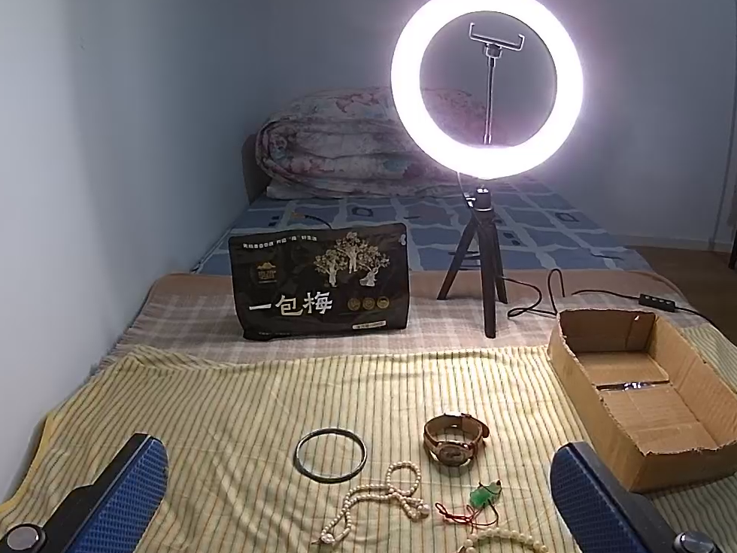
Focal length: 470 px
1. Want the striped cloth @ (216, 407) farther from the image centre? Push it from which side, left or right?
Right
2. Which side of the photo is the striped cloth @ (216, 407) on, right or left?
Left
